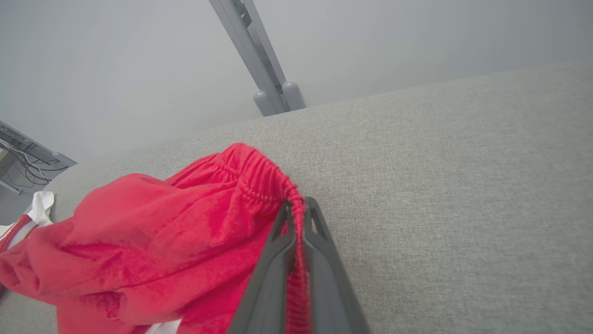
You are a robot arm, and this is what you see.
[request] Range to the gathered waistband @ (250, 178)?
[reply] 5in
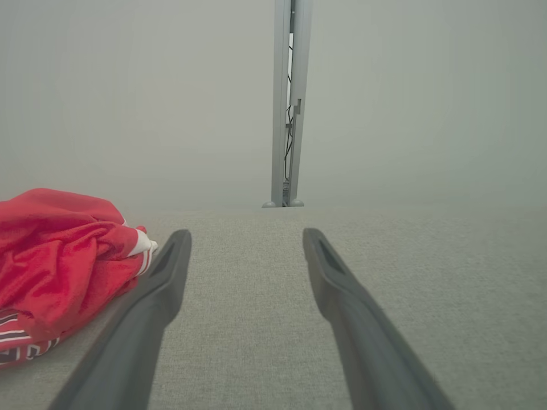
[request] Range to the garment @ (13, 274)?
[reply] 8in
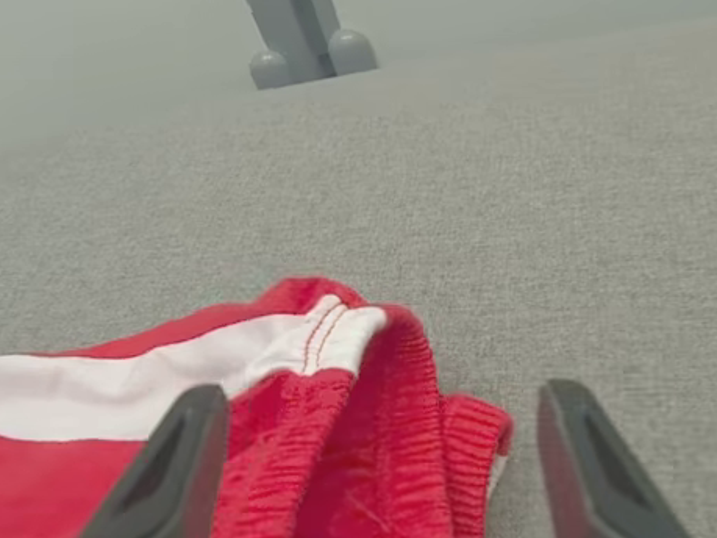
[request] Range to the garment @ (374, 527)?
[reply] 7in
